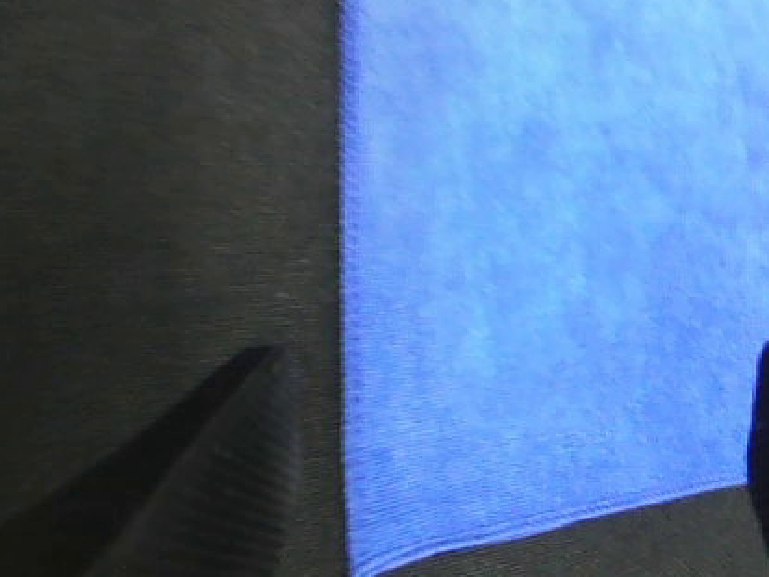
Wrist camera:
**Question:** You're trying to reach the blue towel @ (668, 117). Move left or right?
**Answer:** Right

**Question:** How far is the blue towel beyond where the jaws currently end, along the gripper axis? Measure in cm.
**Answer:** Around 21.8 cm

